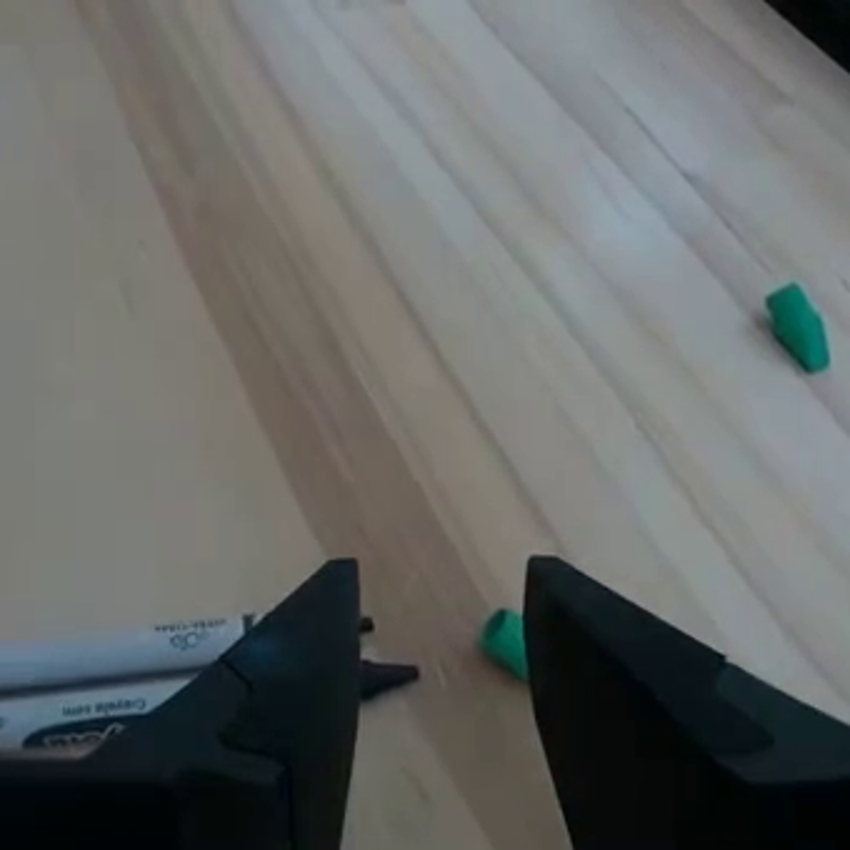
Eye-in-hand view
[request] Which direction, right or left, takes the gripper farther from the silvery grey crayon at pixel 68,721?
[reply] right
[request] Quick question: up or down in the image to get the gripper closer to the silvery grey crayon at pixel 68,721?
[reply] down
